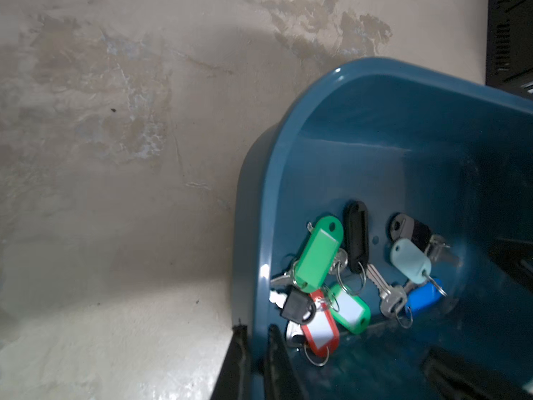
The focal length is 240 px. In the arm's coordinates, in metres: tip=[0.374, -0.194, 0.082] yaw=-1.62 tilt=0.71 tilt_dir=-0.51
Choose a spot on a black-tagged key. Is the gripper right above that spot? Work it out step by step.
Black-tagged key: at (356, 242)
Spot straight below the gripper: (224, 300)
Offset right in the image ≈ 0.097 m
Offset up in the image ≈ 0.034 m
Image right, in the arm's axes = (cos(yaw), sin(yaw)) = (cos(-1.62), sin(-1.62)) = (-0.049, -0.999)
Image up, in the arm's axes = (-sin(yaw), cos(yaw)) = (0.999, -0.049)
Move = offset right × image right + offset up × image up = 0.097 × (-0.049, -0.999) + 0.034 × (0.999, -0.049) = (0.029, -0.099) m
Target = tip + move = (0.374, -0.194) + (0.029, -0.099) = (0.403, -0.293) m
Length of the move = √(0.029² + (-0.099)²) = 0.103 m
Lined up (within 0.02 m)? 0.103 ≥ 0.02, so no
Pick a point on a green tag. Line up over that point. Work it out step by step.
Green tag: at (314, 264)
Spot straight below the gripper: (224, 300)
Offset right in the image ≈ 0.058 m
Offset up in the image ≈ 0.020 m
Image right, in the arm's axes = (cos(yaw), sin(yaw)) = (cos(-1.62), sin(-1.62)) = (-0.049, -0.999)
Image up, in the arm's axes = (-sin(yaw), cos(yaw)) = (0.999, -0.049)
Move = offset right × image right + offset up × image up = 0.058 × (-0.049, -0.999) + 0.020 × (0.999, -0.049) = (0.017, -0.059) m
Target = tip + move = (0.374, -0.194) + (0.017, -0.059) = (0.391, -0.253) m
Length of the move = √(0.017² + (-0.059)²) = 0.061 m
Lined up already (within 0.02 m)? 0.061 ≥ 0.02, so no
